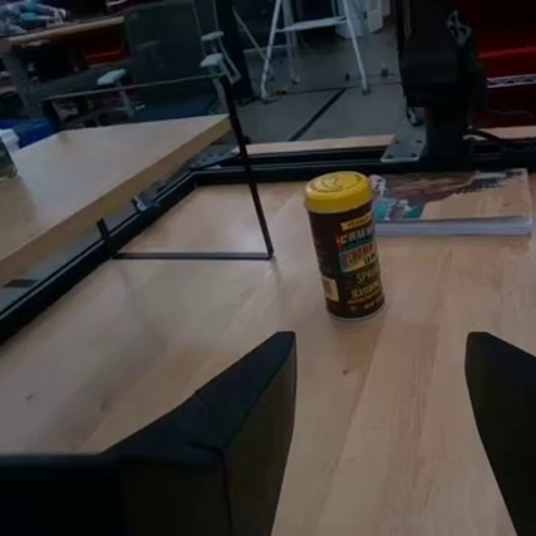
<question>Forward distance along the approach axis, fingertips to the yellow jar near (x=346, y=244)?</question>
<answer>Measured along the approach axis, the fingertips are short of the yellow jar near (x=346, y=244) by 24.4cm.</answer>
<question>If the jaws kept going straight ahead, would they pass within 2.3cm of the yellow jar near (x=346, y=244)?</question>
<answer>no</answer>
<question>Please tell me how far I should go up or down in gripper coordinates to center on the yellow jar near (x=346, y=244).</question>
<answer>The up/down move of the end effector in its own frame that lines it up with the yellow jar near (x=346, y=244) is 4.6cm down.</answer>
